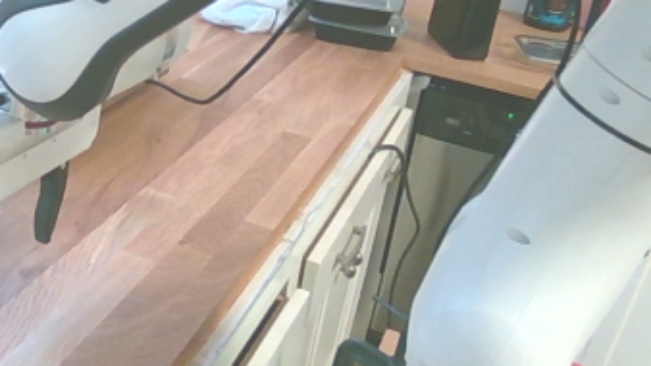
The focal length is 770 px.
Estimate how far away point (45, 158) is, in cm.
72.6
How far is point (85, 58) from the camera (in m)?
0.52
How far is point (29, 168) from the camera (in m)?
0.71
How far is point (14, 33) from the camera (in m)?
0.52
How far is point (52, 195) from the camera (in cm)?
77.8
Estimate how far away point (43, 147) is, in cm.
71.7
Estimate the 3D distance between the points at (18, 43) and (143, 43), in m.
0.09
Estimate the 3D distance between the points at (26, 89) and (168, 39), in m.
0.13
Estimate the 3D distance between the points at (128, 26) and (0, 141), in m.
0.21
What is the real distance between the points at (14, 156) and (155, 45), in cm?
18.4
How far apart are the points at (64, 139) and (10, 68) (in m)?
0.22
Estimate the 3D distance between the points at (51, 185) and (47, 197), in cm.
1.5
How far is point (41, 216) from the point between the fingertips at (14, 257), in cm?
5.0
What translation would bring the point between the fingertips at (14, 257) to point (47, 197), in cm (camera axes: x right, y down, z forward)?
3.1, -5.9, 1.0
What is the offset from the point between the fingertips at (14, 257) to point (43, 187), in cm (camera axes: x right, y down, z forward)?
2.7, -6.9, 0.9
